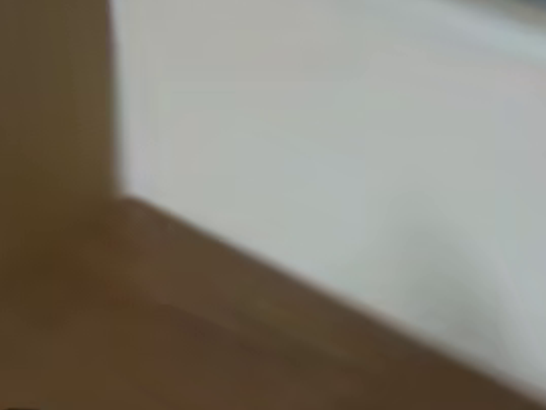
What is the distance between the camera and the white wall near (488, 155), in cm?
56.0 centimeters
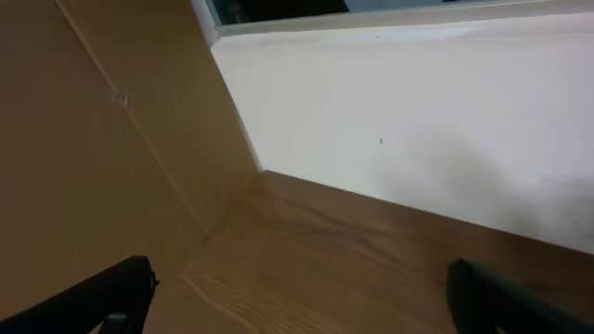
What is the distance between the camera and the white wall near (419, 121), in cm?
47.8 centimeters
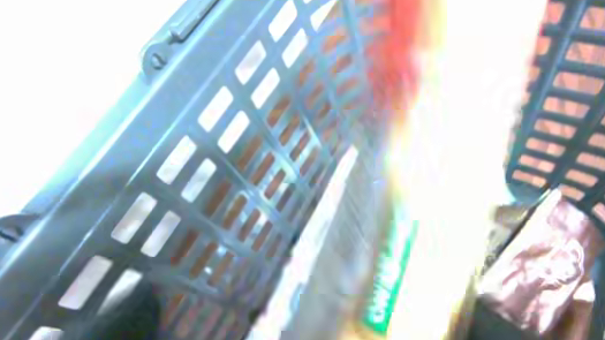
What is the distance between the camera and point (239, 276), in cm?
27.7 centimeters
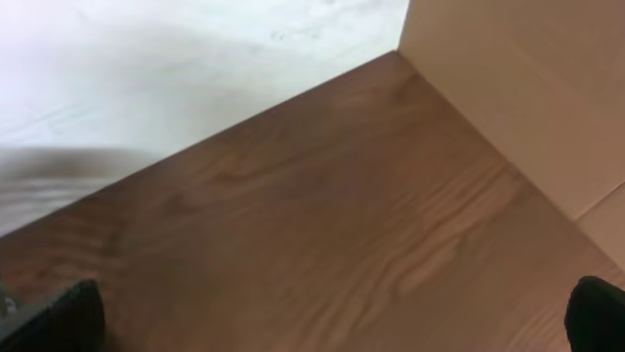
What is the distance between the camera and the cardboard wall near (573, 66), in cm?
45.7 centimeters
